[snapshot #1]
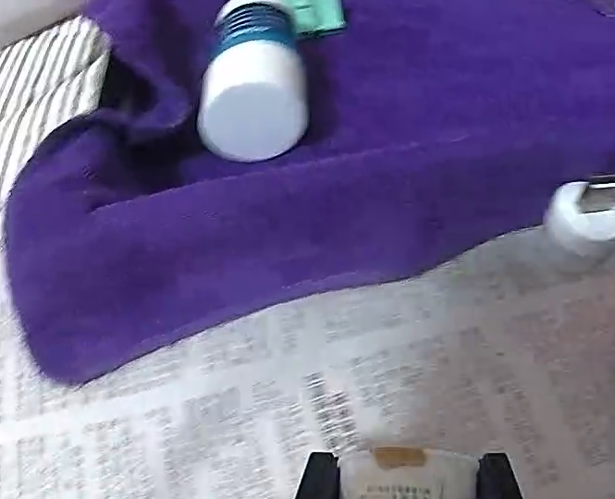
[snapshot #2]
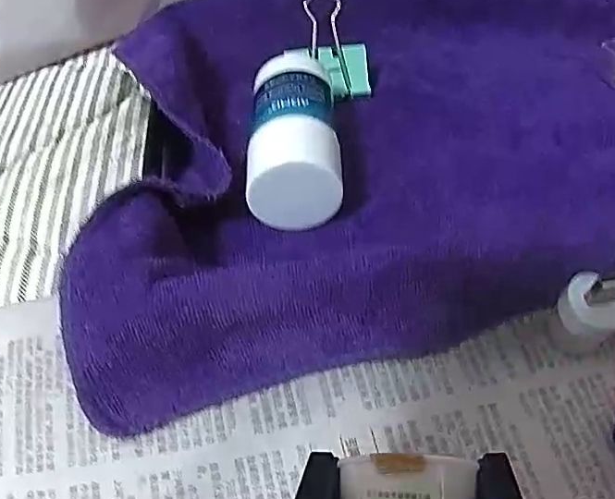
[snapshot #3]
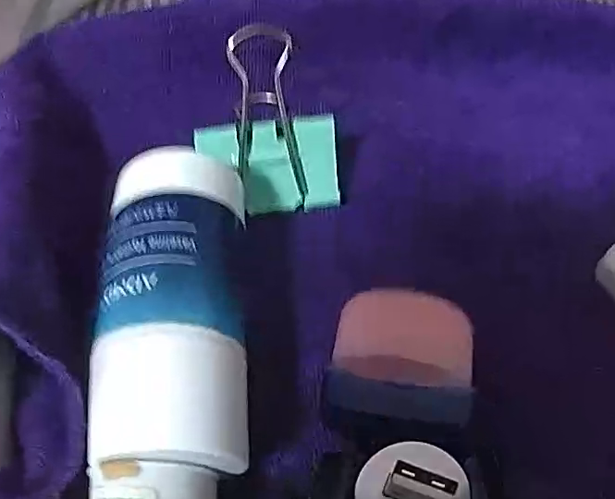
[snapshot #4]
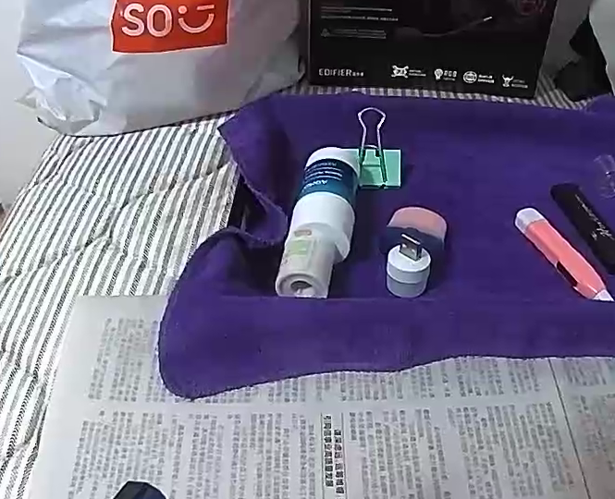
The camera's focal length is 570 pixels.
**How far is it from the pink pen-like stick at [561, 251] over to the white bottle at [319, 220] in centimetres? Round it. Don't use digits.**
fifteen centimetres

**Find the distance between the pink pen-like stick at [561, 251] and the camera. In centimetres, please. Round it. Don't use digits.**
thirty-two centimetres

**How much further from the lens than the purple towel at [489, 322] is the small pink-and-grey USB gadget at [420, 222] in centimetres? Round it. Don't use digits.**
six centimetres

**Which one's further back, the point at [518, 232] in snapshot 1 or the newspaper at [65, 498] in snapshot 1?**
the point at [518, 232] in snapshot 1

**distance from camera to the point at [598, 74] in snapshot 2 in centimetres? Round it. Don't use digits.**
thirty centimetres

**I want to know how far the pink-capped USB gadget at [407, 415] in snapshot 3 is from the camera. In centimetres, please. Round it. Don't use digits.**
twelve centimetres

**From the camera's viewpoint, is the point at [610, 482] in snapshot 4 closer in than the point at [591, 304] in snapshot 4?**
yes

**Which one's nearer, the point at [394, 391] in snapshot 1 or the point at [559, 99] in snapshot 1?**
the point at [394, 391] in snapshot 1

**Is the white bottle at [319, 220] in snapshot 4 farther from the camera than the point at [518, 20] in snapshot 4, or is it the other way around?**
the point at [518, 20] in snapshot 4

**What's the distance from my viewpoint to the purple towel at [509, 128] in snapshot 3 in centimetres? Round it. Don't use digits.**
nineteen centimetres

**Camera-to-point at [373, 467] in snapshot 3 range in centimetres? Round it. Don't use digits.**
eleven centimetres

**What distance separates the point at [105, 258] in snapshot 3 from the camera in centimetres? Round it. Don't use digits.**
thirteen centimetres

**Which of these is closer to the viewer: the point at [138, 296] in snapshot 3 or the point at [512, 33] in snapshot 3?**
the point at [138, 296] in snapshot 3

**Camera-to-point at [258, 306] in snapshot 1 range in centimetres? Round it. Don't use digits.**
seventeen centimetres

